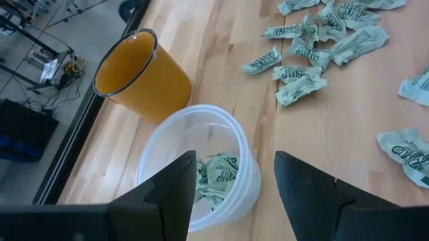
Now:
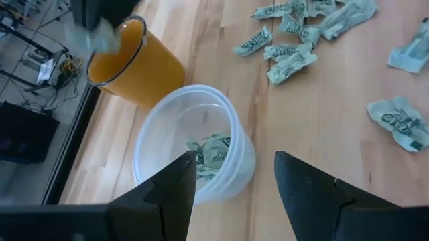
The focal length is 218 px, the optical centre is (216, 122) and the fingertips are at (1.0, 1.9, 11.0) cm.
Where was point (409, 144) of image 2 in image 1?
[420, 179]
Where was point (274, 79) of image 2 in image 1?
[282, 101]
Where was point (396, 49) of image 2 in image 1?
[407, 80]
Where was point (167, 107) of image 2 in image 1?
[175, 124]
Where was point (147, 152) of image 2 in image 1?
[150, 165]
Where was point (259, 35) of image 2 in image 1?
[269, 55]
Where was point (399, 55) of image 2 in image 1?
[410, 87]
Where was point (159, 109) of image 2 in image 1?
[167, 125]
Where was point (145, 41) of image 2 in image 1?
[155, 54]
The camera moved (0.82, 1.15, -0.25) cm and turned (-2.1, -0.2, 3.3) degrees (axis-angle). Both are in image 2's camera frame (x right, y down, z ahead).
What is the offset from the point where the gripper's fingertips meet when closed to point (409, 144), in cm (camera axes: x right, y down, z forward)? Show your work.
Same point in image 1: (420, 179)
Lens distortion: small
Without the rotation = (420, 179) rotated by (2.1, 0.2, -3.3) degrees = (423, 159)
Disparity in y = 159 - 144 = 15 px
Pixels from centre = 159 - 122 = 37 px
Depth = (focal length * move down - pixels from centre * move ahead) / disparity = (218 * 1.15 - 37 * (-0.25)) / 15 = (250.7 - (-9.25)) / 15 = 259.95 / 15 = 17.3 cm
Right of the camera ≈ 15.5 cm
Down from the camera ≈ 1.8 cm
From the fingertips = (right, down, depth) - fingertips = (15.5, 1.8, 17.3) - (1.0, 1.9, 11.0) = (14.5, -0.1, 6.3) cm
Is that point where the fingertips would close? no
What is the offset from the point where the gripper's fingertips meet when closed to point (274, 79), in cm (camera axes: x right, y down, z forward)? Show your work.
Same point in image 1: (282, 101)
Lens distortion: small
Without the rotation = (282, 101) rotated by (2.1, 0.2, -3.3) degrees = (282, 89)
Disparity in y = 89 - 79 = 10 px
Pixels from centre = 89 - 122 = -33 px
Depth = (focal length * move down - pixels from centre * move ahead) / disparity = (218 * 1.15 - (-33) * (-0.25)) / 10 = (250.7 - 8.25) / 10 = 242.45 / 10 = 24.2 cm
Right of the camera = (x - centre x) * depth / focal length = (274 - 216) * 24.2 / 218 = 6.4 cm
Down from the camera = (y - centre y) * depth / focal length = (79 - 122) * 24.2 / 218 = -4.8 cm
From the fingertips = (right, down, depth) - fingertips = (6.4, -4.8, 24.2) - (1.0, 1.9, 11.0) = (5.4, -6.7, 13.2) cm
Is that point where the fingertips would close? no
